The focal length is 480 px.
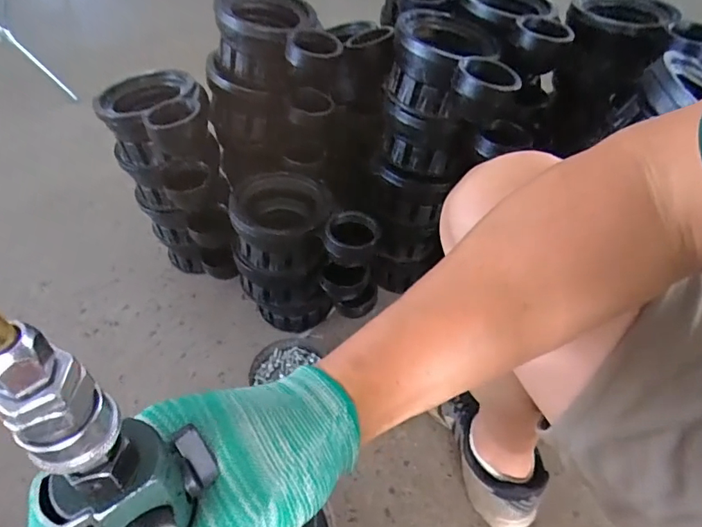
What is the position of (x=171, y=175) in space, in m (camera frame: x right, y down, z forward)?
(-0.266, -0.131, 0.715)

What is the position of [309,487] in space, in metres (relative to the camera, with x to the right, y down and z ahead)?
(-0.018, 0.101, 0.216)

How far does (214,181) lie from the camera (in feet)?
2.50

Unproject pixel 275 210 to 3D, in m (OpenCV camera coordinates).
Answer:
(-0.116, -0.082, 0.745)

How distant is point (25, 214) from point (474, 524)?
98.9 cm

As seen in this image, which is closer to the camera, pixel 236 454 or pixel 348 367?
pixel 236 454

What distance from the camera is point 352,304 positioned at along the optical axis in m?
0.77

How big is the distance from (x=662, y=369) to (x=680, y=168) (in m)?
0.15

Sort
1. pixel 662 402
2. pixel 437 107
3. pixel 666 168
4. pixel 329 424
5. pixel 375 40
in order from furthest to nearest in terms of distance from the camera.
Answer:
1. pixel 375 40
2. pixel 437 107
3. pixel 662 402
4. pixel 666 168
5. pixel 329 424

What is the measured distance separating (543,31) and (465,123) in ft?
0.53

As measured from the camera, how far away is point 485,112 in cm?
57.7

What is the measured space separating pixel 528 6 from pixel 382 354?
750 mm

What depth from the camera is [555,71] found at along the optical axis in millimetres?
673

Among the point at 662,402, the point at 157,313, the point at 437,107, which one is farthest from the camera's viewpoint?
the point at 157,313

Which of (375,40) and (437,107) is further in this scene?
(375,40)

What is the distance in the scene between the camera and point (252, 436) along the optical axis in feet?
0.70

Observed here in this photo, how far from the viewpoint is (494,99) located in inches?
21.64

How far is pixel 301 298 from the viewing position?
759 millimetres

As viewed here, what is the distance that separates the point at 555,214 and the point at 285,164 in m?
0.51

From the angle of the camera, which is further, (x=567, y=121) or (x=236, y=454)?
(x=567, y=121)

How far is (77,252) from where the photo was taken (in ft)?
3.17

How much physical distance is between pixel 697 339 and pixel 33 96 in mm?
1416

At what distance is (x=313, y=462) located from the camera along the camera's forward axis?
221mm
